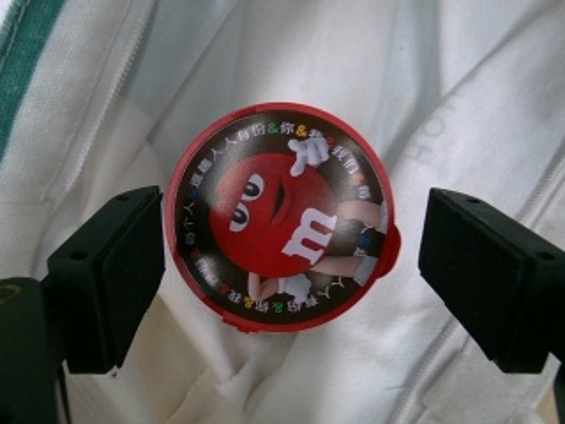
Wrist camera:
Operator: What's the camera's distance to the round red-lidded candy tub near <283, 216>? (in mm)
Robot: 105mm.
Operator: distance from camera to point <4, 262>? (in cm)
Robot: Close to 11cm.
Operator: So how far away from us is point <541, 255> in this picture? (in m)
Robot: 0.07m.
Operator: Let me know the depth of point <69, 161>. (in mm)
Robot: About 112mm.
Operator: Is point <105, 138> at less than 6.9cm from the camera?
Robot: No.
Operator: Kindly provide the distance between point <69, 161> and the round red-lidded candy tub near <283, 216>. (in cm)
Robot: roughly 7cm
